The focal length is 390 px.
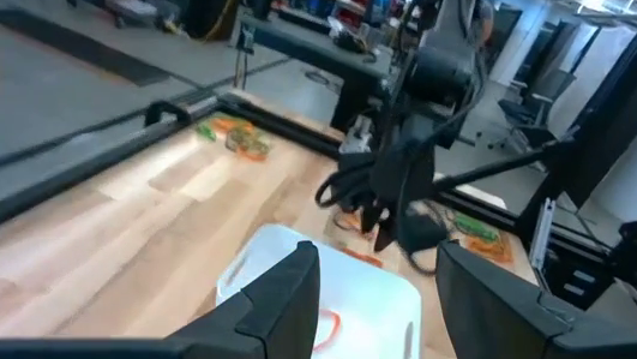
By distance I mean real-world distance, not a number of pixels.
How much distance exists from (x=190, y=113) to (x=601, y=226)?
12.866 ft

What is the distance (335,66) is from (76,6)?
3.945m

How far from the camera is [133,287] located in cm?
41.9

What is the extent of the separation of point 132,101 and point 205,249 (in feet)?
8.375

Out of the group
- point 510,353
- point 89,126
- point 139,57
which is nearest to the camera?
point 510,353

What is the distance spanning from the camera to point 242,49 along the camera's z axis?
123.8 cm

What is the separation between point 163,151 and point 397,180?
44.3 cm

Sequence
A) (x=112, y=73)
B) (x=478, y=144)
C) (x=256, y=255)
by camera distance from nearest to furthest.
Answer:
1. (x=256, y=255)
2. (x=112, y=73)
3. (x=478, y=144)

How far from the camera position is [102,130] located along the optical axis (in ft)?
7.587

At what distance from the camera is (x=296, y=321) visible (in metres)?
0.077

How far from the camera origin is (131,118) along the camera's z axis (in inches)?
99.37

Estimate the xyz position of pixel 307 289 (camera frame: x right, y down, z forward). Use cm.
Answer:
(-0.2, 2.4, 8.4)

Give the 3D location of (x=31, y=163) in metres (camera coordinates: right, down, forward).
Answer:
(-1.326, -0.071, 1.880)

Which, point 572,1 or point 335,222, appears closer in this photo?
point 335,222

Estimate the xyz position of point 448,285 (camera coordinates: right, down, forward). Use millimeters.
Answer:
(32, 26, 93)

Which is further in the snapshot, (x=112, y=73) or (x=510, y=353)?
(x=112, y=73)

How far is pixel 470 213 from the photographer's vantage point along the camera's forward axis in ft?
2.732

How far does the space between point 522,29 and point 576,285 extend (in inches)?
189.38

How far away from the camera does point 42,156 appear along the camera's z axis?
6.407ft

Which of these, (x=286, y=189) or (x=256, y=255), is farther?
(x=286, y=189)

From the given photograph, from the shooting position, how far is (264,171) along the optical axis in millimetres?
719

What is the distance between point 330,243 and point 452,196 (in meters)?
0.383

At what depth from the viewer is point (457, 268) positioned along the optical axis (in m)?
0.087
